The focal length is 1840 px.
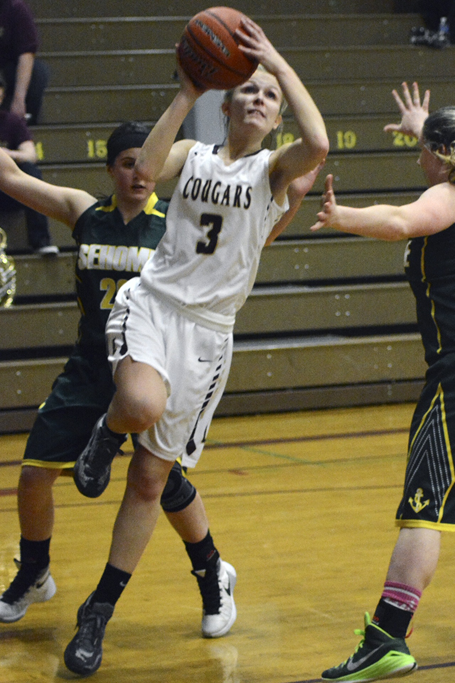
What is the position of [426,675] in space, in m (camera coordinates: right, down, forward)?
(0.53, 0.90, 4.95)

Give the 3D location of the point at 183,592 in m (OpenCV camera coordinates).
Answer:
(-0.15, 0.87, 6.38)

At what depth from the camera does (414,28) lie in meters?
16.7

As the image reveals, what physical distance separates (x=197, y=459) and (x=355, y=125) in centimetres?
975

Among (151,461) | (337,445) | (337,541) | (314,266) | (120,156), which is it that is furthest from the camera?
(314,266)

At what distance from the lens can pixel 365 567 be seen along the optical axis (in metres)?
6.70

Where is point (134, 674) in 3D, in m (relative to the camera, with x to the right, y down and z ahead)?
(-0.26, 0.92, 5.09)

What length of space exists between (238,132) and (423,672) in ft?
5.28

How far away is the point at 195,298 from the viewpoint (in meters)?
5.08

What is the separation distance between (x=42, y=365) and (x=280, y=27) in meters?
5.85

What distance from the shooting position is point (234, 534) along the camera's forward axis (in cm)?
761

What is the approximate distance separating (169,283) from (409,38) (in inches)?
489

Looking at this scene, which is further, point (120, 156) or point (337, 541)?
point (337, 541)

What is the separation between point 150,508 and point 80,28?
11094mm

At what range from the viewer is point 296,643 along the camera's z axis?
17.9 ft

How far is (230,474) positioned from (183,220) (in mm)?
4531

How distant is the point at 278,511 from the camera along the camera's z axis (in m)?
8.23

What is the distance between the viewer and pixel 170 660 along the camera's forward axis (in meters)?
5.28

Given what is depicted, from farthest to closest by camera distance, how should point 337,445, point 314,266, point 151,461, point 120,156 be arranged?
point 314,266 → point 337,445 → point 120,156 → point 151,461

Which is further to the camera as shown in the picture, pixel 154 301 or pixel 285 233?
pixel 285 233

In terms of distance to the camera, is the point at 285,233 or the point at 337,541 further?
the point at 285,233

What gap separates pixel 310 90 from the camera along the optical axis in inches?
595

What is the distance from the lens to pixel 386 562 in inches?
268
